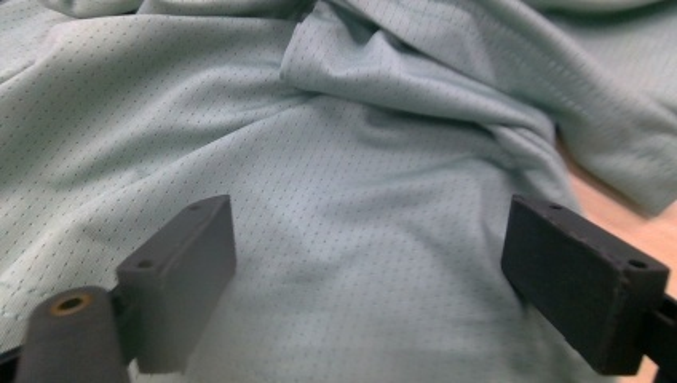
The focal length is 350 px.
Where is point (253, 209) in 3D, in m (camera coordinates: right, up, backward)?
(-0.028, -0.006, -0.114)

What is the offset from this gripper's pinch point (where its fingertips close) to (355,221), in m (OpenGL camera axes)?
(-0.003, -0.003, -0.002)

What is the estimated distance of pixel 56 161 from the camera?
0.12 meters

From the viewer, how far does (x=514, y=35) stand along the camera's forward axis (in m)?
0.12

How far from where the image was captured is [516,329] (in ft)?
0.33

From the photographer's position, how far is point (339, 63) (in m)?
0.12

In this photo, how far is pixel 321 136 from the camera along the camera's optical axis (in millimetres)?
121

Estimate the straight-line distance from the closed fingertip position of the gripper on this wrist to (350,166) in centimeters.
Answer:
1.7

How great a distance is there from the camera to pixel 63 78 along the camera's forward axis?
0.11 metres

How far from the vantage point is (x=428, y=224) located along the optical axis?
0.371ft

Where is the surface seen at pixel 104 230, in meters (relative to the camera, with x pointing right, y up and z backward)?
(-0.065, -0.011, -0.096)

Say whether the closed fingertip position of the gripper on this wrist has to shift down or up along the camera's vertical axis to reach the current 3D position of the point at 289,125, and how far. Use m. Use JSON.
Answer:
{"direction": "up", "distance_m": 0.029}

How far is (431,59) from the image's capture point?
12.2 centimetres

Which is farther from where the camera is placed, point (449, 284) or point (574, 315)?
point (449, 284)

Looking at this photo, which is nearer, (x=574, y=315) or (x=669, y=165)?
(x=574, y=315)

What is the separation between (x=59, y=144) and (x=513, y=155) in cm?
15.3

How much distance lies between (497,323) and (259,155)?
0.09 metres

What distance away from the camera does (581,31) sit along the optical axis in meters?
0.15

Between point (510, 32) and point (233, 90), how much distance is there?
0.10m

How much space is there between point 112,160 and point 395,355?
0.11 meters

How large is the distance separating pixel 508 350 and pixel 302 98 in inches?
4.18

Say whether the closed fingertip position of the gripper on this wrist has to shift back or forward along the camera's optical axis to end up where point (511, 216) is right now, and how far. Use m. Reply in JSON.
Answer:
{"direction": "back", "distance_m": 0.025}

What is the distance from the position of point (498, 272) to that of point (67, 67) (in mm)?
145

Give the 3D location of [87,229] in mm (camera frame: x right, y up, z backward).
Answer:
(-73, -11, -101)

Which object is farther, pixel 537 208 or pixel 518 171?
pixel 518 171
